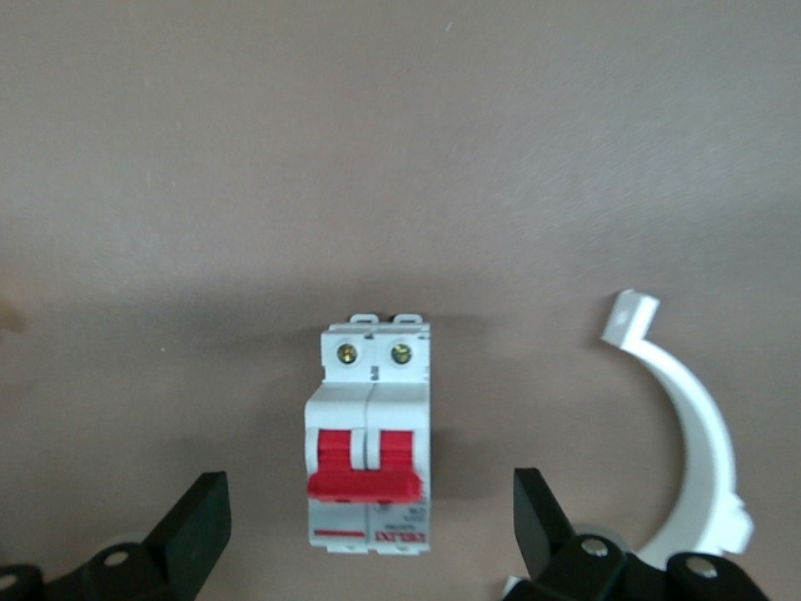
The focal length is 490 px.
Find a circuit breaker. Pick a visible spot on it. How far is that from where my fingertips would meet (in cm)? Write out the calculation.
Where the fingertips would meet: pixel (371, 478), depth ~ 16.4 cm
Circuit breaker: pixel (368, 413), depth ~ 14.1 cm
Ahead = object depth - fingertip depth = 14.1 - 16.4 = -2.3 cm
Right of the fingertips ~ 0.1 cm
Down from the fingertips ~ -2.7 cm
Straight-line distance = sqrt(ahead**2 + right**2 + down**2) = sqrt((-2.3)**2 + 0.1**2 + (-2.7)**2) = 3.5 cm
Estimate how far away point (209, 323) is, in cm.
20.4
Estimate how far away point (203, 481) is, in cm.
14.0
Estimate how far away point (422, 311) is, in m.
0.198
